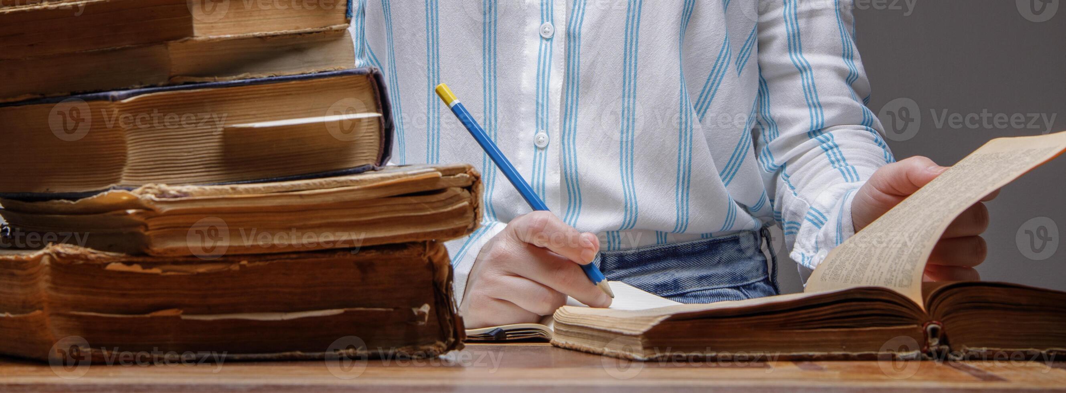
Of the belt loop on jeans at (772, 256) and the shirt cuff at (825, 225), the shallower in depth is the shirt cuff.
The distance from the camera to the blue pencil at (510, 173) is 51.8 centimetres.
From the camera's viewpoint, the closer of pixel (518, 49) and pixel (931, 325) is pixel (931, 325).
